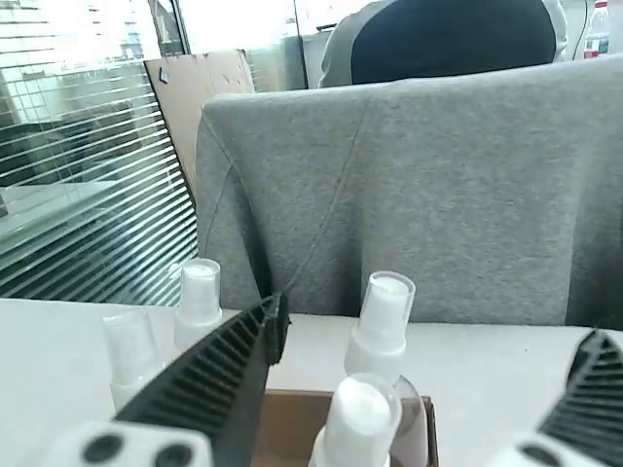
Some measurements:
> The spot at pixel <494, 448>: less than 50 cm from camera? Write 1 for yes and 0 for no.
1
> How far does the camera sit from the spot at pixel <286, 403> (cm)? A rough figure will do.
The depth is 26 cm.
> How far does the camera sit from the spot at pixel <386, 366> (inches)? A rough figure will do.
Roughly 7 in.
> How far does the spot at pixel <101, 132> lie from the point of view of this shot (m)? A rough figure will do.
Close to 1.01 m.
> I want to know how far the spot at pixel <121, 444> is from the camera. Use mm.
Roughly 72 mm from the viewpoint.
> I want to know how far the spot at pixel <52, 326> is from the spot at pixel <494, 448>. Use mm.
Estimated: 449 mm.
